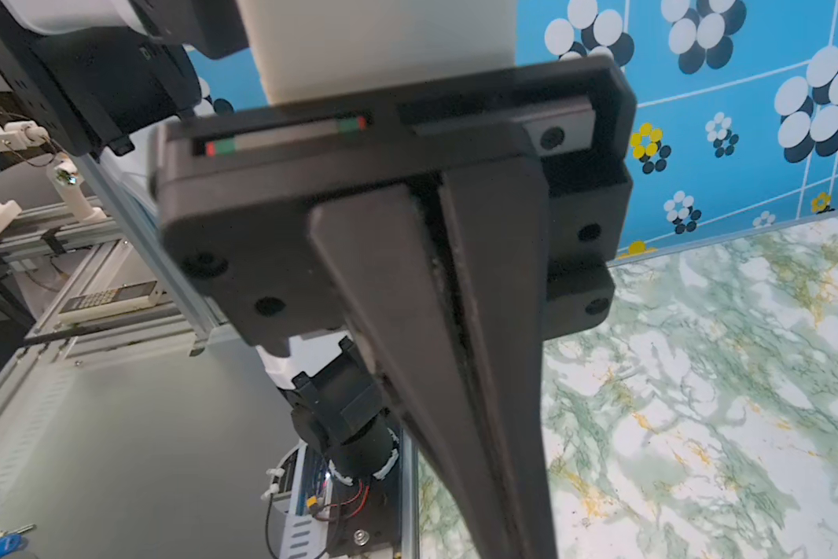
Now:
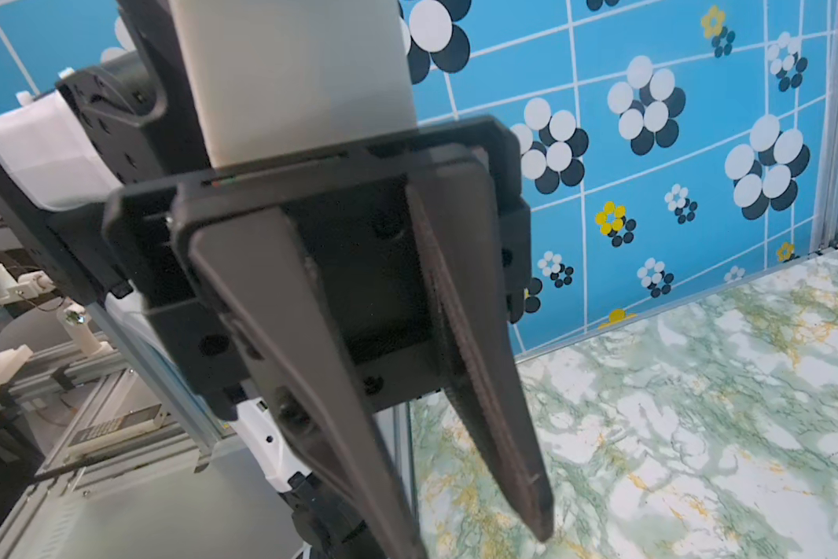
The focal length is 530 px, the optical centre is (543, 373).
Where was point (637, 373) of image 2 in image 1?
[653, 311]
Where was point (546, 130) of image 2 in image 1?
[589, 31]
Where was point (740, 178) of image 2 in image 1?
[788, 115]
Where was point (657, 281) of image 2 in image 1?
[683, 217]
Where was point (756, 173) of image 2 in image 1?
[806, 111]
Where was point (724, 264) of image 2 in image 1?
[755, 207]
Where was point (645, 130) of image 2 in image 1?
[697, 46]
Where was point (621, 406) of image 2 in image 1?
[633, 342]
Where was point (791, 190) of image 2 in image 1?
out of view
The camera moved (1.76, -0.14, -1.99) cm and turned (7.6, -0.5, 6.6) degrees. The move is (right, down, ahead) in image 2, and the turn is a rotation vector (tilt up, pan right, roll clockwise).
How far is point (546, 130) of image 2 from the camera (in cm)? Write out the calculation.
Match in image 1: (589, 31)
Lens distortion: small, but non-square pixels can throw off triangulation
Depth ≈ 68.4 cm
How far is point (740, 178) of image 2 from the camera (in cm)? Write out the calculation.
Match in image 1: (788, 115)
Lens distortion: small, but non-square pixels can throw off triangulation
Depth ≈ 79.1 cm
